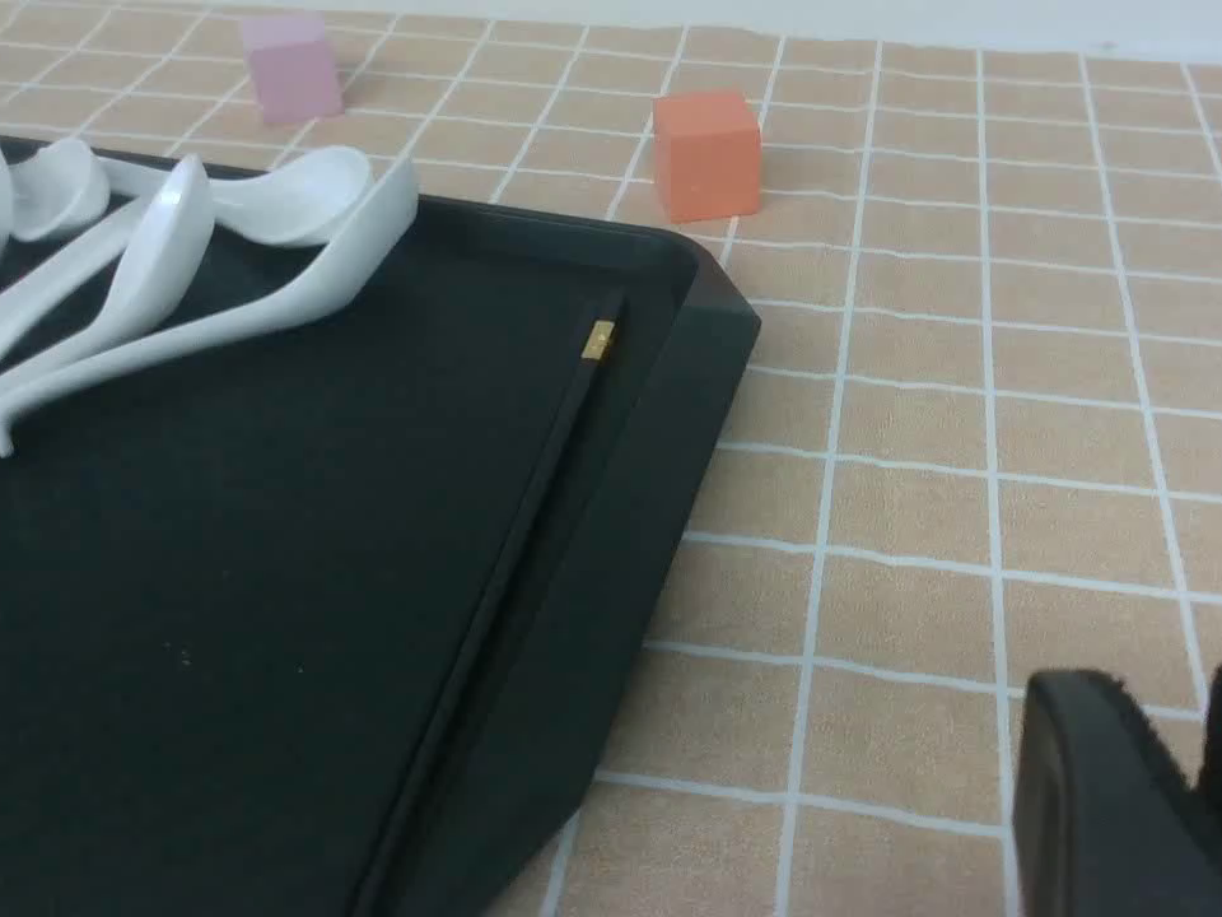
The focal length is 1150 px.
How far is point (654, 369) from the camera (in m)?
0.34
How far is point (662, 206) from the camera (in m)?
0.45
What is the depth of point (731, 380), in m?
0.34
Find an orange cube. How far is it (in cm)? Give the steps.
Location: (707, 131)
Endpoints: (706, 92), (709, 218)
Size in the image = sqrt((709 - 706)**2 + (218 - 92)**2) = 126 px
True size ~ 4.7 cm
Distance = focal length * true size / size in the image = 1150 * 4.7 / 126 = 42.9 cm
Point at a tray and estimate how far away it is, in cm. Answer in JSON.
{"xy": [362, 794], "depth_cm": 26.6}
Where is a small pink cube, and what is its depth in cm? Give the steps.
Location: (294, 87)
Endpoints: (251, 74), (334, 58)
Size in the image = sqrt((334 - 251)**2 + (74 - 58)**2) = 85 px
True size ~ 3.5 cm
Distance = focal length * true size / size in the image = 1150 * 3.5 / 85 = 47.4 cm
